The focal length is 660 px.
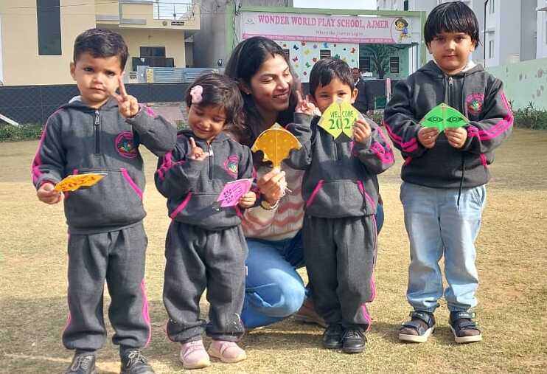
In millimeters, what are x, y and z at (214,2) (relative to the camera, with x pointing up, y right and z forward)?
(6590, -2096, 23484)

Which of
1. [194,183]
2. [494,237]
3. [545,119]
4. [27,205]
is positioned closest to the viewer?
[194,183]

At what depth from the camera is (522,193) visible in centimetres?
566

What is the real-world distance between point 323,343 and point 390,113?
93cm

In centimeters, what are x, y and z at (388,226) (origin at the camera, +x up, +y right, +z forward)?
(-28, 82, 466)

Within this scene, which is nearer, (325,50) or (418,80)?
(418,80)

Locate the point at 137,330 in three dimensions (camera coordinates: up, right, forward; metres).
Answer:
(-0.49, -0.46, 2.23)

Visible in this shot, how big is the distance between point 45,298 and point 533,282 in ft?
7.58

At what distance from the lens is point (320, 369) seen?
2217 millimetres

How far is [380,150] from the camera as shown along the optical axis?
2354 millimetres

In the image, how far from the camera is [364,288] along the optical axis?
2.38 m

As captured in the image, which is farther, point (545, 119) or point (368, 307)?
point (545, 119)

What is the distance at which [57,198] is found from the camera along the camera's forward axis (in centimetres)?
207

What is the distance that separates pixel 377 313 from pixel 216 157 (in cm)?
102

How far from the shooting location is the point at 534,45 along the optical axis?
28.3 meters

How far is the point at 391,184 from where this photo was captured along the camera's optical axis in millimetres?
6664

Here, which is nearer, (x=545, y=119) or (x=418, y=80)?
(x=418, y=80)

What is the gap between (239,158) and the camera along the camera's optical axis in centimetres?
236

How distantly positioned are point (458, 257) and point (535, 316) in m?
0.45

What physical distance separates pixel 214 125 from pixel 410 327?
1039mm

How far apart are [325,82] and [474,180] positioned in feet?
2.26

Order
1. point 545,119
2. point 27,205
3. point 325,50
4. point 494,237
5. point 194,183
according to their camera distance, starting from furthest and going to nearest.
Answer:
point 325,50 > point 545,119 > point 27,205 > point 494,237 > point 194,183

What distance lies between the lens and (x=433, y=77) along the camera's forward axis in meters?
2.58
